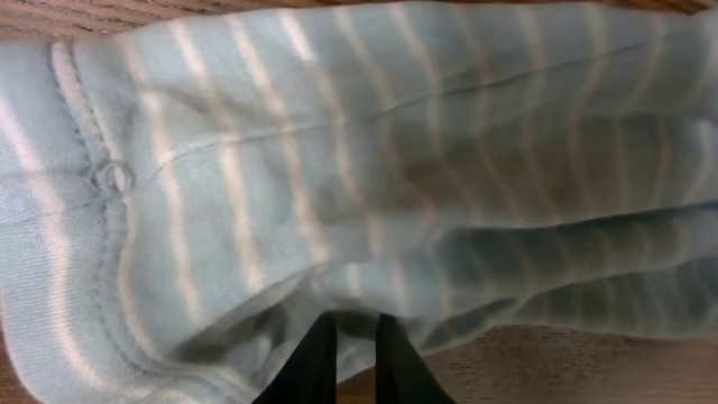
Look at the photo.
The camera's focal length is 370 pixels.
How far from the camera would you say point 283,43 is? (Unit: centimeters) Point 283,43 is at a depth of 8.9 centimeters.
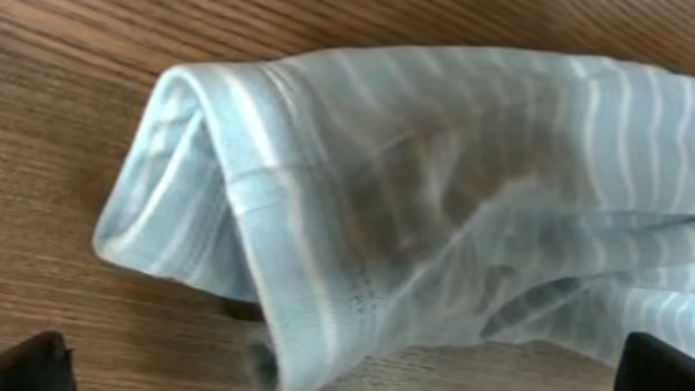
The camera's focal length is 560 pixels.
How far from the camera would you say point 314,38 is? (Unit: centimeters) Point 314,38 is at a depth of 13.5 centimeters.
